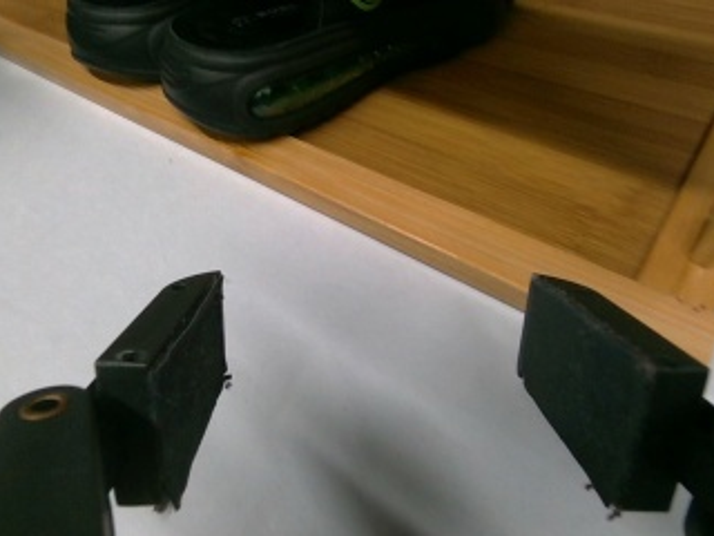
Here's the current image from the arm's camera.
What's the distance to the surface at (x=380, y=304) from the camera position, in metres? around 0.151 m
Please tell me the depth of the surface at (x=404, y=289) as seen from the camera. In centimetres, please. around 15.4 cm
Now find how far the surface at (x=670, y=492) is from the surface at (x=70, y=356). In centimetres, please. around 15.5 cm
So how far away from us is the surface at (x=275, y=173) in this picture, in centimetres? around 17.6 cm
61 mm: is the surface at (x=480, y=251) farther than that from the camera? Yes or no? yes
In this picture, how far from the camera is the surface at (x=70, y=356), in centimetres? around 14.7 cm
